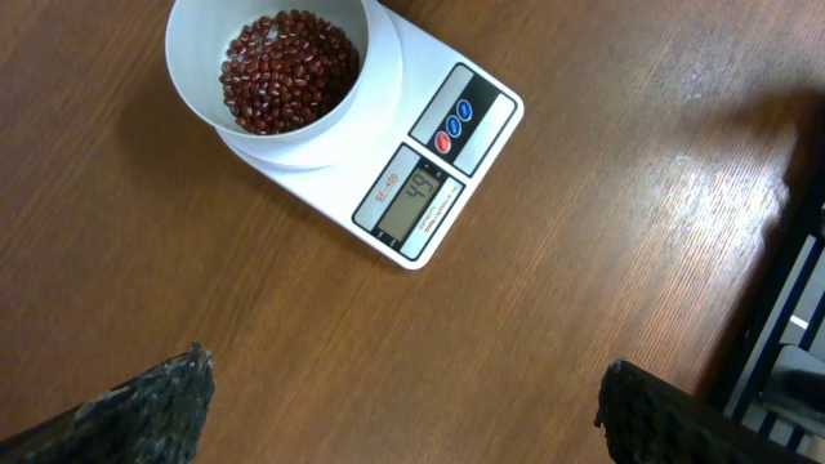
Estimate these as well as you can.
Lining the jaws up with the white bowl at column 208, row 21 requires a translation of 130 mm left and 77 mm up.
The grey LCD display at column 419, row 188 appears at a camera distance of 301 mm.
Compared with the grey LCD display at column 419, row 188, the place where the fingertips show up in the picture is lower.
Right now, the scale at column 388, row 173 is 218 mm from the gripper tips.
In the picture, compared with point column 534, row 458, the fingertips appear higher.
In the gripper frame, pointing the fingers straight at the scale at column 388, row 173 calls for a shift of 17 mm left and 21 mm down.
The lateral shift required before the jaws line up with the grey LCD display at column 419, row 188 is 5 mm right.
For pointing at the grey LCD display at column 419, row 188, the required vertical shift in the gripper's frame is down.
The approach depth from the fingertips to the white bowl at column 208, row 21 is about 224 mm.
